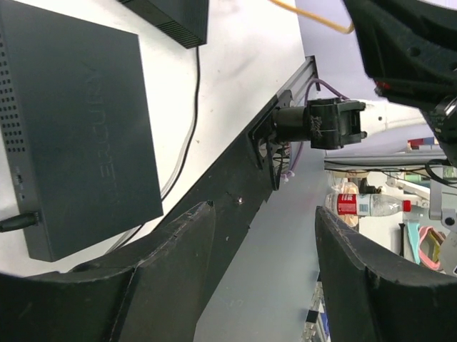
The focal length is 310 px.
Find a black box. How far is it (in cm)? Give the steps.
Pixel: (64, 60)
Opposite edges: (2, 134), (145, 101)
Size in pixels = √((145 − 2)² + (134 − 101)²) = 147 px
Actual size ≈ 10.0 cm
Depth = focal length × actual size ÷ size in pixels = 310 × 10.0 ÷ 147 = 21.1 cm
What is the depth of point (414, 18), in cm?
24.5
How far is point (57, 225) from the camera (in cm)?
19.7
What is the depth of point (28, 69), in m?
0.18
